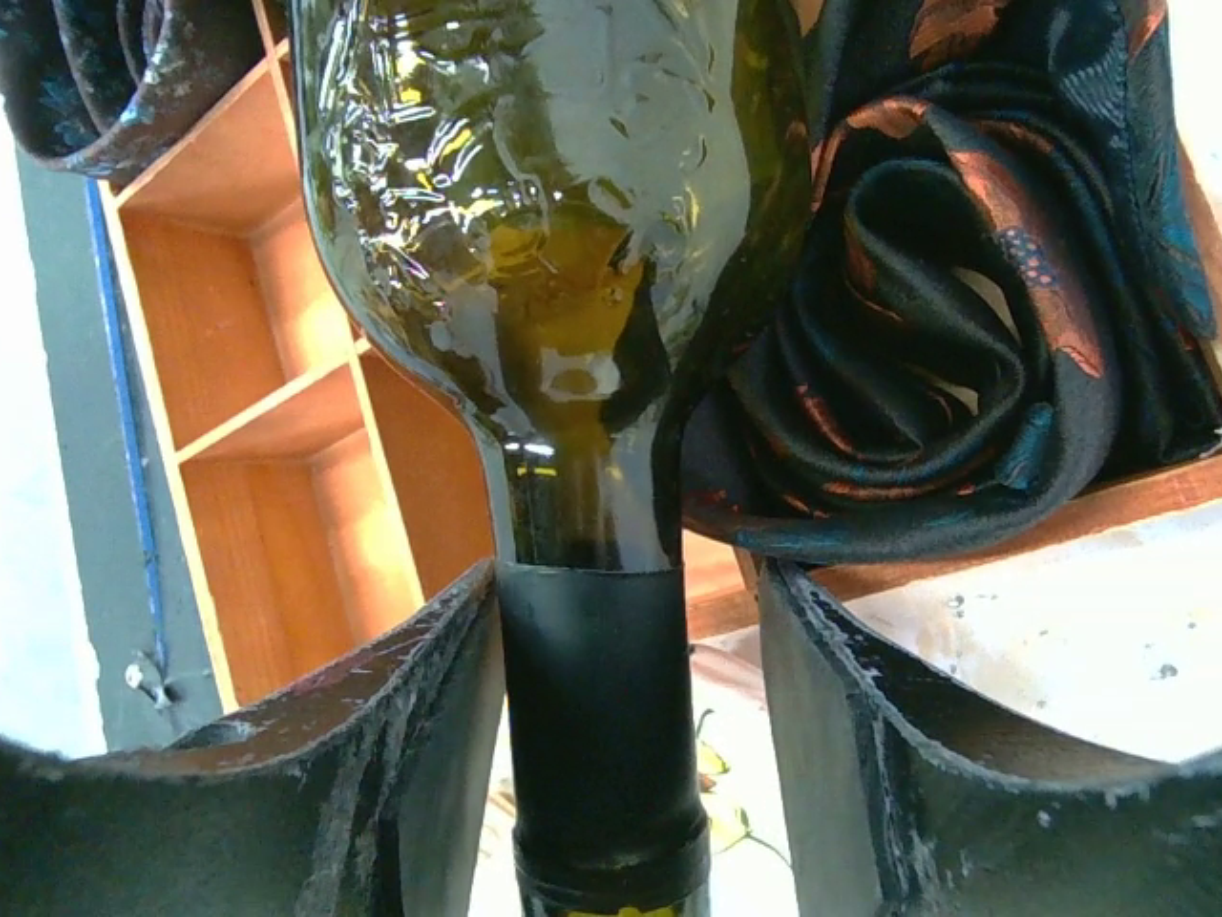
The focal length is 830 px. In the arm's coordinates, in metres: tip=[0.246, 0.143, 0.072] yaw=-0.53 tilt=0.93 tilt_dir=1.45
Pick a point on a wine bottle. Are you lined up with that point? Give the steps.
Wine bottle: pixel (554, 153)
Spot straight below the gripper: (759, 538)
Gap right in the picture ~ 0.017 m (measured in the arm's xy plane; from this camera angle, the point appears left of the landing spot)
Gap up in the picture ~ 0.058 m
Picture right, in the arm's axes = (cos(yaw), sin(yaw)) = (cos(-0.53), sin(-0.53)) = (0.863, -0.506)
Picture up, in the arm's axes = (-sin(yaw), cos(yaw)) = (0.506, 0.863)
Move = gap right * picture right + gap up * picture up = 0.017 * (0.863, -0.506) + 0.058 * (0.506, 0.863) = (0.044, 0.041) m
Goal = tip + move = (0.246, 0.143) + (0.044, 0.041) = (0.290, 0.184) m
Length of the move = sqrt(0.044**2 + 0.041**2) = 0.060 m
Lined up (within 0.02 m)? 0.060 >= 0.02, so no
